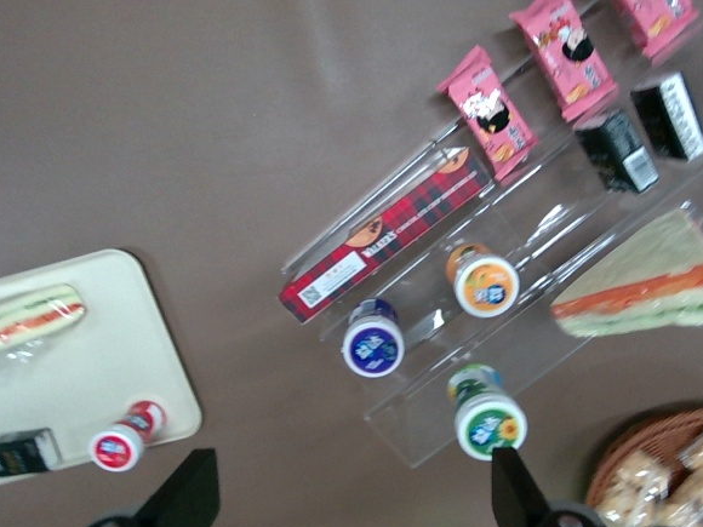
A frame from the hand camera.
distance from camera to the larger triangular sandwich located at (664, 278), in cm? 35.4 centimeters
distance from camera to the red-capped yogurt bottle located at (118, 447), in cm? 54.8 centimeters
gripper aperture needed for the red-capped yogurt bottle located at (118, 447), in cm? 4.7 centimeters
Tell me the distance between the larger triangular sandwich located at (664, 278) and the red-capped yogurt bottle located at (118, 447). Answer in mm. 598 millimeters
